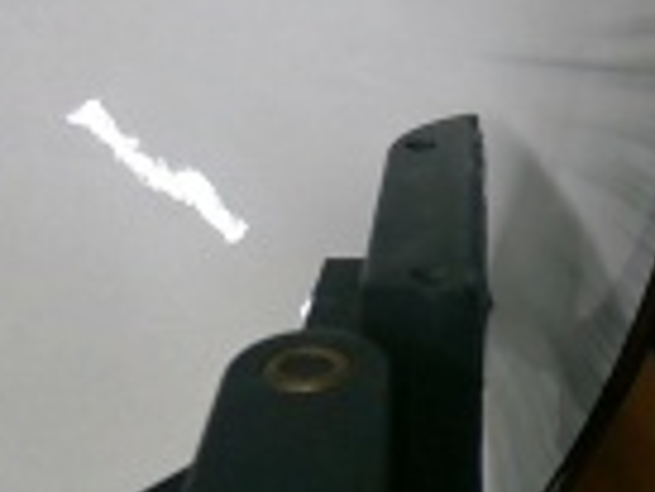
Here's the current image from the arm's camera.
the surface at column 394, row 250 camera depth (inches) = 3
the surface at column 580, row 274 vs the surface at column 83, row 169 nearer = surface at column 580, row 274
estimated depth of the surface at column 571, row 183 (inches) = 4
